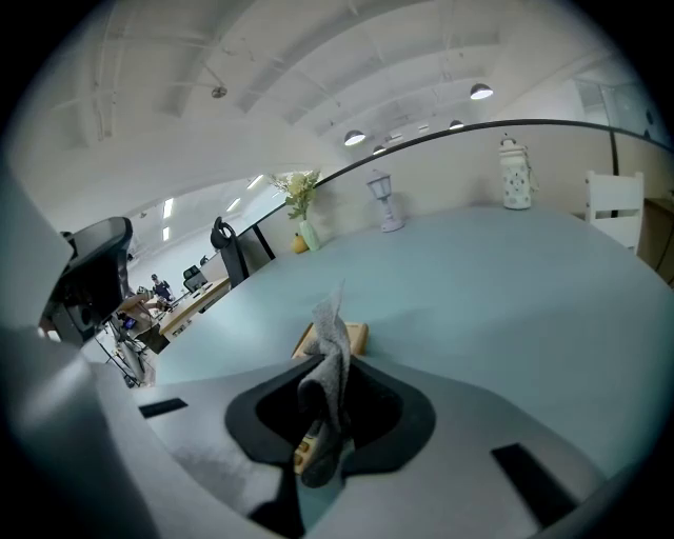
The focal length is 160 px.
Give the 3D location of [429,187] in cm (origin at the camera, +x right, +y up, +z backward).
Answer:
(30.1, 28.1, -44.9)

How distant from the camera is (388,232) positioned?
1.534 feet

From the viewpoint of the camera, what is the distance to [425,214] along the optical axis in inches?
19.26

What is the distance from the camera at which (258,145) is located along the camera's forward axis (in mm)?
2432

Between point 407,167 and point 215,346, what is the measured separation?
0.72m

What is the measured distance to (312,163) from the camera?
12.338 ft

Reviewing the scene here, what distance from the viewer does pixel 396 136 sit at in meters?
4.25

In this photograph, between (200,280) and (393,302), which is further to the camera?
(200,280)

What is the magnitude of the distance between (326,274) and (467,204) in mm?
504

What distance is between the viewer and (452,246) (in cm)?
25.3

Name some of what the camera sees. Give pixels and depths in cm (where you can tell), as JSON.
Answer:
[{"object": "cloth", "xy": [329, 362]}, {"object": "calculator", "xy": [357, 337], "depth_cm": 15.2}]

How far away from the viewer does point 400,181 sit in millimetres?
478

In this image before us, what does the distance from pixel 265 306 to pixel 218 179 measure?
2799 millimetres

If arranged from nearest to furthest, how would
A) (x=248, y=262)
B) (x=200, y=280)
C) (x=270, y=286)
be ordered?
(x=270, y=286) → (x=248, y=262) → (x=200, y=280)

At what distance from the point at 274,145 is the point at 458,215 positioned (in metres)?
3.86

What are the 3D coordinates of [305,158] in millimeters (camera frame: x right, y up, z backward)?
(-828, 2951, -3557)

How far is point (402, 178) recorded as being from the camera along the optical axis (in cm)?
47.0

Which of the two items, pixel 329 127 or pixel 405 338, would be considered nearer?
pixel 405 338
